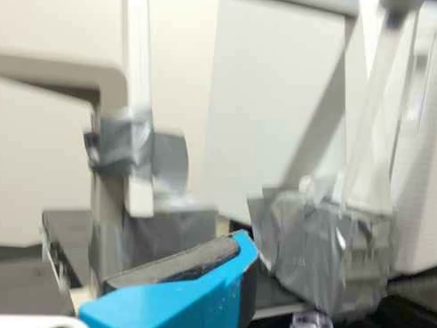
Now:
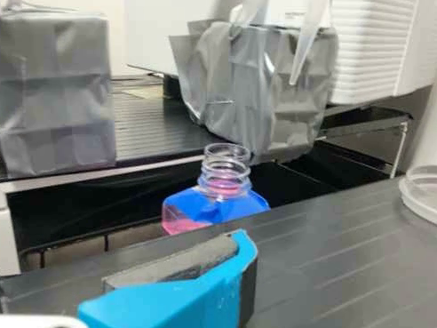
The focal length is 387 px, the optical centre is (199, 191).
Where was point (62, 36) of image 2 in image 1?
[185, 221]
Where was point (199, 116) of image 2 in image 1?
[270, 268]
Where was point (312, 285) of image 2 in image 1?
out of view
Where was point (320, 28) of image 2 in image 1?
[382, 214]
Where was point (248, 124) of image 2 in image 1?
[320, 287]
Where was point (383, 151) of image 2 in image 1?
out of view
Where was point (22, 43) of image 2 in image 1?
[158, 227]
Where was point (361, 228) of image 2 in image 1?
out of view
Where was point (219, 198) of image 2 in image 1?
out of view
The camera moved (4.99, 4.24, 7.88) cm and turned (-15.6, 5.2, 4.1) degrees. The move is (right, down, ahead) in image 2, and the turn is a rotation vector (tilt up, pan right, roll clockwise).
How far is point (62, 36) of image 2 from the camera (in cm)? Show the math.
In image 1: (185, 221)
Lens distortion: small
Without the rotation = (185, 221) rotated by (15.6, -5.2, -4.1) degrees = (147, 117)
Parallax in x = 147 − 62 = 85 px
Pixels from centre = 147 − 199 = -52 px
Depth = (focal length × move right − pixels from centre × move ahead) ÷ parallax = (387 × 4.99 − (-52) × 7.88) ÷ 85 = (1931.13 − (-409.76)) ÷ 85 = 2340.89 ÷ 85 = 27.5 cm
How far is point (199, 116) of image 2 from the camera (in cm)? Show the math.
In image 1: (270, 268)
Lens distortion: small
Without the rotation = (270, 268) rotated by (15.6, -5.2, -4.1) degrees = (235, 157)
Parallax in y = 157 − 116 = 41 px
Pixels from centre = 157 − 191 = -34 px
Depth = (focal length × move down − pixels from centre × move ahead) ÷ parallax = (387 × 4.24 − (-34) × 7.88) ÷ 41 = (1640.88 − (-267.92)) ÷ 41 = 1908.8 ÷ 41 = 46.6 cm
